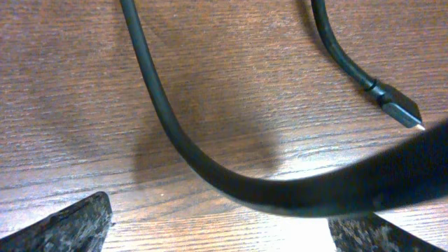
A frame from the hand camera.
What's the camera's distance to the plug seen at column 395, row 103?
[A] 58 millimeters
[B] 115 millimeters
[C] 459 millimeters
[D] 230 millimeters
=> [B]
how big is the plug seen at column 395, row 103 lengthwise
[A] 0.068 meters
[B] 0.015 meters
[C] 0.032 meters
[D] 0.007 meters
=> [C]
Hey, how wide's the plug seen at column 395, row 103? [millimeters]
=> 13 millimeters
